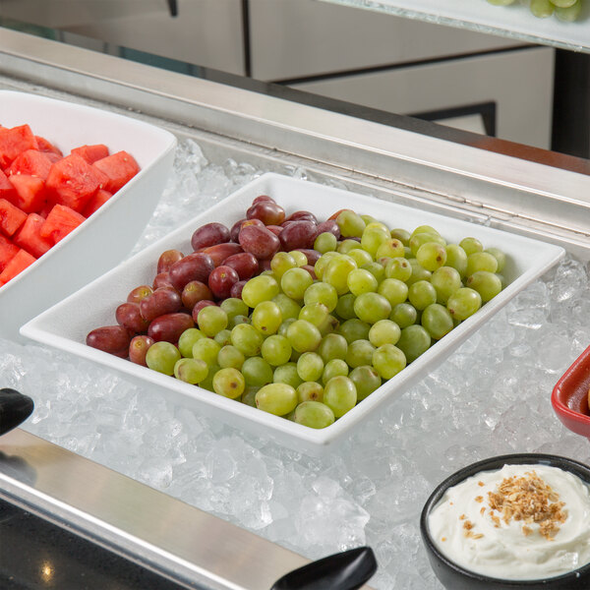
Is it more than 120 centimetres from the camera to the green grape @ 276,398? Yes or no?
No
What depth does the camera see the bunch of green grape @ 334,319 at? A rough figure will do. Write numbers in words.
Eighty-nine centimetres
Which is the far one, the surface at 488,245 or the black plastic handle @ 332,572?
The surface at 488,245
